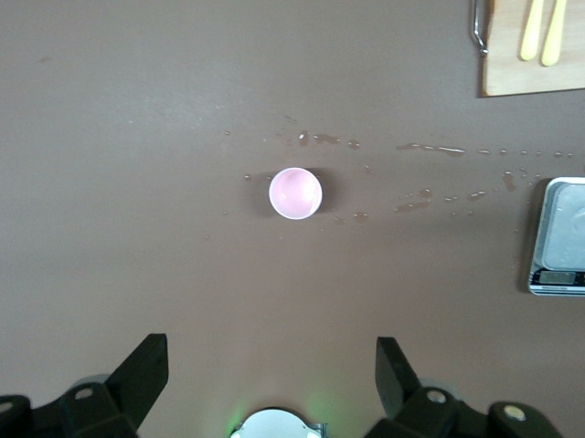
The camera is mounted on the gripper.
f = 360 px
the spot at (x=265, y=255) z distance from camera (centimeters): 63.7
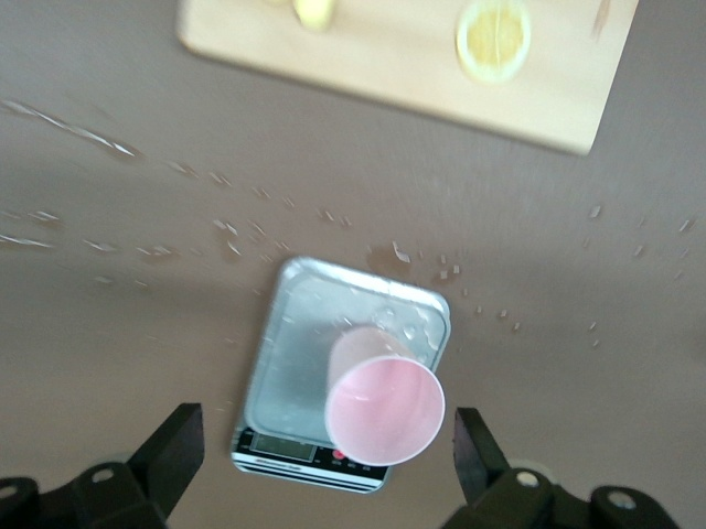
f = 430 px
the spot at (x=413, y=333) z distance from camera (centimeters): 34.8
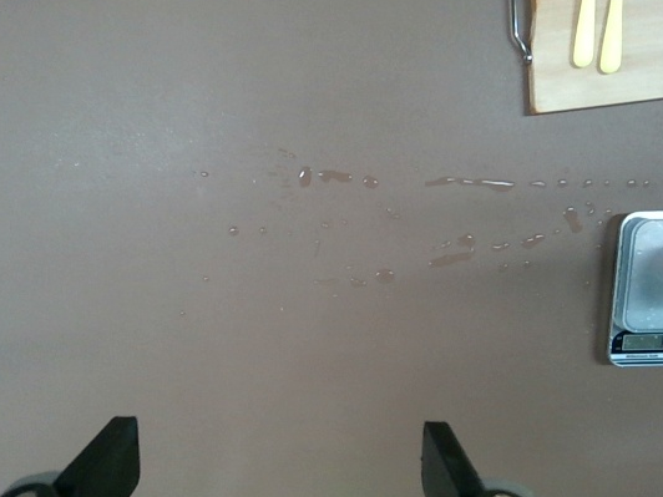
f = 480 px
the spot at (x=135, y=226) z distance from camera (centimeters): 61.5
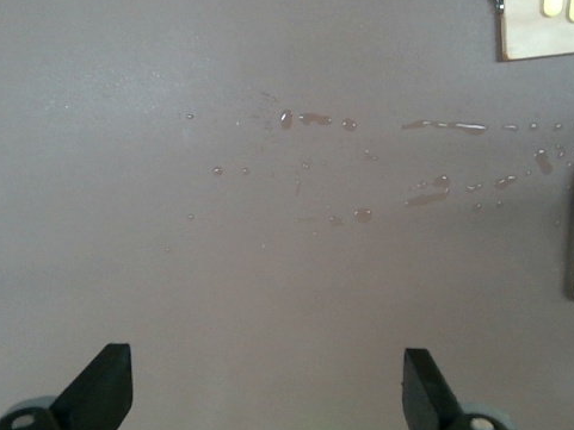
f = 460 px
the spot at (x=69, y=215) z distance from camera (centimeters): 64.3
